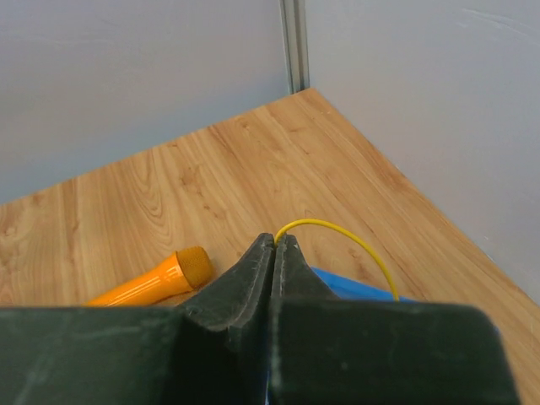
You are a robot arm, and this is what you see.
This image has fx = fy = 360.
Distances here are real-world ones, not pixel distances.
**Question:** How far does the spot at x=175, y=103 sit from the spot at x=518, y=164? A rough figure will do.
**Answer:** 516 mm

**Question:** Range to the spot at x=175, y=103? A rough figure will do.
**Answer:** 628 mm

**Question:** Which is closer to the camera if you compare the spot at x=495, y=89 and the spot at x=362, y=342?
**Answer:** the spot at x=362, y=342

